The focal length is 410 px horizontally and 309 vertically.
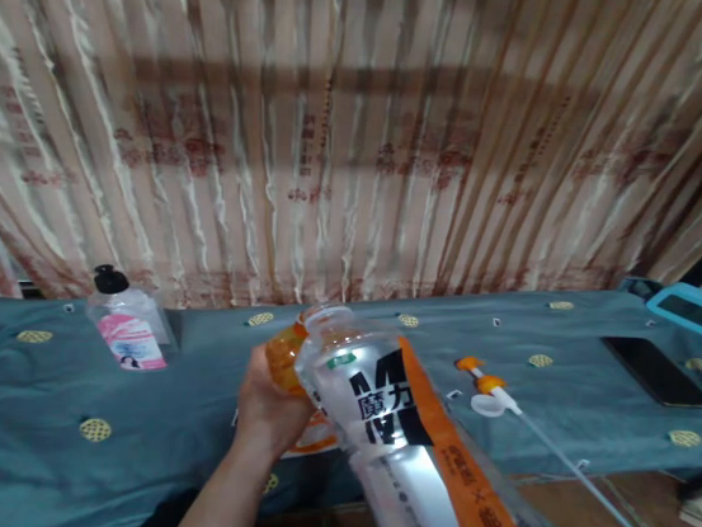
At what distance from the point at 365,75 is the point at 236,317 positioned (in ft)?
2.27

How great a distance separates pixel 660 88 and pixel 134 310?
129.9cm

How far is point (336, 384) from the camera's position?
9.56 inches

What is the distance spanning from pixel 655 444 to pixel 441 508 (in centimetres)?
50.0

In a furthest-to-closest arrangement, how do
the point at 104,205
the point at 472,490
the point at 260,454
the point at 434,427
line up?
the point at 104,205 > the point at 260,454 > the point at 434,427 > the point at 472,490

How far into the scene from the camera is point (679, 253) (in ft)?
3.79

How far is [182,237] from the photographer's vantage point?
1.03m

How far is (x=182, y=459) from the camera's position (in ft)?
1.39

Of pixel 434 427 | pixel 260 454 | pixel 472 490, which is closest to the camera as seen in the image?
pixel 472 490

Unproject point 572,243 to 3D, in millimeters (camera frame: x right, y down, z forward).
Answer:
(672, -80, 1273)

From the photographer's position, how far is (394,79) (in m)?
0.85

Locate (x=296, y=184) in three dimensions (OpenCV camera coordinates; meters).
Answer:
(-0.131, -0.244, 0.954)

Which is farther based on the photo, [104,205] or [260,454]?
[104,205]

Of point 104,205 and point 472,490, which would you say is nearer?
point 472,490

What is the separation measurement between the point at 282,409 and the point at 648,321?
29.32 inches

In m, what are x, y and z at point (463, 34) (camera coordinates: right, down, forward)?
(0.208, -0.569, 0.802)

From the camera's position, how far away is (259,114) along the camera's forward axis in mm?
868

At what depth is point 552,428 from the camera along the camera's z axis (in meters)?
0.50

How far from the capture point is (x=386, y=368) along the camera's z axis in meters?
0.24

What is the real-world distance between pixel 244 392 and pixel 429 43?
2.884 feet

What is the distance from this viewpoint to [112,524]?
14.49 inches

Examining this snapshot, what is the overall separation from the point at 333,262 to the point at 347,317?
75.0 centimetres
